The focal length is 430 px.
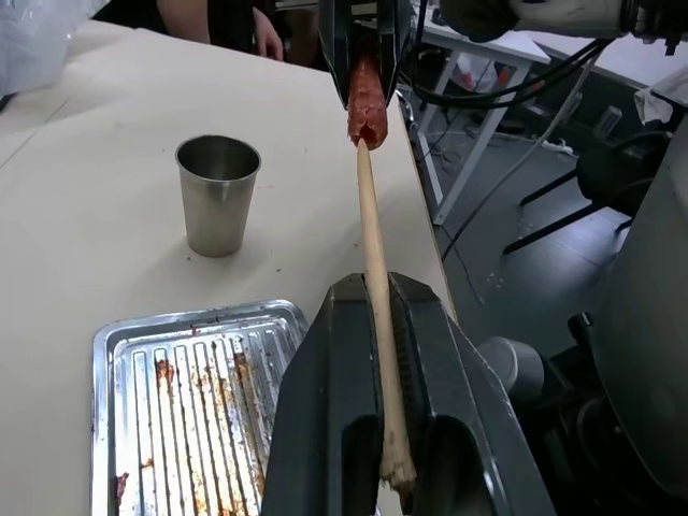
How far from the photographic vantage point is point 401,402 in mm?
67

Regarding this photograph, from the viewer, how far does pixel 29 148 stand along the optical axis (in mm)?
400

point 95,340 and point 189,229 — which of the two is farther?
point 189,229

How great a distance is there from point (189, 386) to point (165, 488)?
0.058 metres

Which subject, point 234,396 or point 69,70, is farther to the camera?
point 69,70

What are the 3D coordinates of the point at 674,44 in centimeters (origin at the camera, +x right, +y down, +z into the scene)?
(24.7, -16.0, 30.4)

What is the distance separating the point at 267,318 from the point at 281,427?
0.824ft

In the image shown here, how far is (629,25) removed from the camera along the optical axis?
1.006 feet

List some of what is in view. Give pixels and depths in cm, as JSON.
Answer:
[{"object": "cup", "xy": [218, 194], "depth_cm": 30.4}]

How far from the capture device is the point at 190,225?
33.2 cm

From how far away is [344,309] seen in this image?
0.074m

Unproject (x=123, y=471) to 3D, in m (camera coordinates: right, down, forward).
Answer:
(-0.114, 0.111, 0.219)

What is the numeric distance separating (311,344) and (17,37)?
0.515 meters

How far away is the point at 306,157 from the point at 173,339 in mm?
279

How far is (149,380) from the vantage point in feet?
0.842

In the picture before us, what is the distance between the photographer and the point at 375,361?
65 mm

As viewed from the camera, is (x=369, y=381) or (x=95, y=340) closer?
(x=369, y=381)

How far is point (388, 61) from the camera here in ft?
0.579
